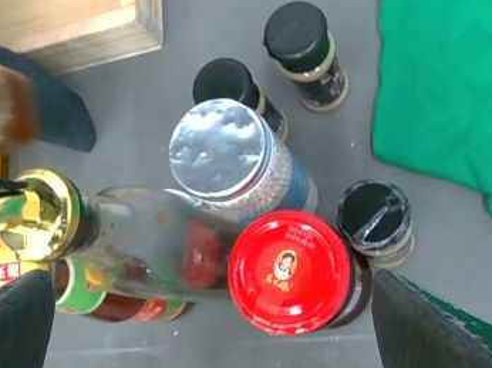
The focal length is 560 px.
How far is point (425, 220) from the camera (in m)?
0.40
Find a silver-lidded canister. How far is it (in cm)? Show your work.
Position in the image: (231, 161)
Endpoints: (209, 203), (275, 136)
Apparent size = √((275 − 209)² + (203 − 136)²) = 94 px
Real size ≈ 5.1 cm
Depth = focal length × real size / apparent size = 560 × 5.1 / 94 = 30.4 cm
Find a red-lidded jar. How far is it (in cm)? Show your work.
Position in the image: (300, 282)
Endpoints: (251, 322), (339, 235)
Apparent size = √((339 − 251)² + (322 − 235)²) = 124 px
Real size ≈ 6.5 cm
Depth = focal length × real size / apparent size = 560 × 6.5 / 124 = 29.4 cm
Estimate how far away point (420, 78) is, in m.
0.41
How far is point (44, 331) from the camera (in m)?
0.14
